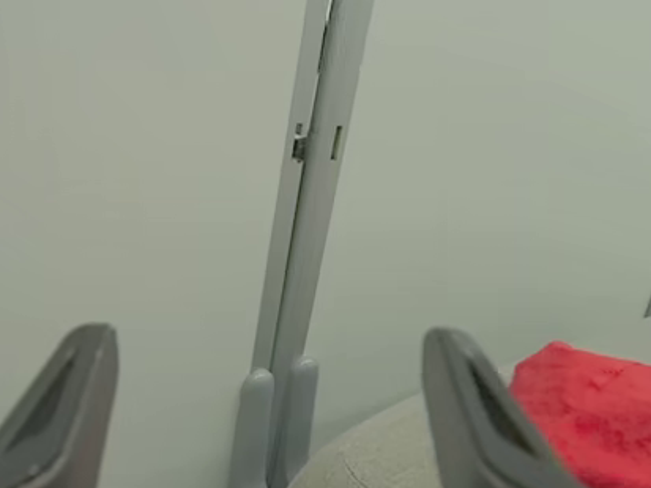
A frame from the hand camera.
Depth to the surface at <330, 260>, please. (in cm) Around 82.7 cm
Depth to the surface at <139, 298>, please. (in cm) Around 66.4 cm
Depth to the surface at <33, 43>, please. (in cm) Around 52.6 cm
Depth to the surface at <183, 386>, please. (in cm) Around 73.8 cm
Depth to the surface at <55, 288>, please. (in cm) Around 59.8 cm
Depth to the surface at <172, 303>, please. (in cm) Around 69.2 cm
